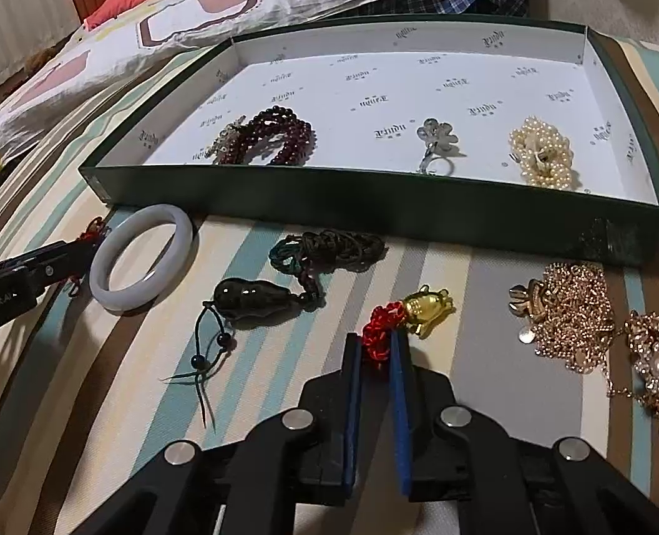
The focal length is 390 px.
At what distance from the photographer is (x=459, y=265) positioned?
14.5 centimetres

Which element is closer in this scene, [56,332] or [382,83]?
[56,332]

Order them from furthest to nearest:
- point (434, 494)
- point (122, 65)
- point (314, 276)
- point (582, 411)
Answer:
point (122, 65), point (314, 276), point (582, 411), point (434, 494)

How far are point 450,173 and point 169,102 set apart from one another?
245mm

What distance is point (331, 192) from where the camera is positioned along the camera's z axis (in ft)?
0.495

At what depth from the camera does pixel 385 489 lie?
0.333ft

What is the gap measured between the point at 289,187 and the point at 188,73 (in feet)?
0.739

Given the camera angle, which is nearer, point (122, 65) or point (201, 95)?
point (201, 95)

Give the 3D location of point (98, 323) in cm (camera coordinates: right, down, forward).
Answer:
(-12.3, 3.1, 17.4)

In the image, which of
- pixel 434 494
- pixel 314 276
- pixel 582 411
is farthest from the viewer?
pixel 314 276

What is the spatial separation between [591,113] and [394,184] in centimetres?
16.0

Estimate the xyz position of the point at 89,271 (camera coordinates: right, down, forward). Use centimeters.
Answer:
(-14.9, 0.4, 20.3)

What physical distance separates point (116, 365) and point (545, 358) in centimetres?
17.9

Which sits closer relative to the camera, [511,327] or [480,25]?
[511,327]

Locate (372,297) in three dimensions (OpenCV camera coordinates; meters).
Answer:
(0.017, 0.011, 0.146)

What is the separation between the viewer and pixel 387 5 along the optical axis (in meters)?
0.647

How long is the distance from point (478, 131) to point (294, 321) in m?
0.144

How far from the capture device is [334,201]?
15.5 cm

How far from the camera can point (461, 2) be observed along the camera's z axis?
636 millimetres

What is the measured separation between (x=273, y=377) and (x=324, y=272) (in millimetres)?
49

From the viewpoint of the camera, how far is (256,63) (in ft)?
1.126

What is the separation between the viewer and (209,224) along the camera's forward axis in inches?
7.81

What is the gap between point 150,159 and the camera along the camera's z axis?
10.52 inches
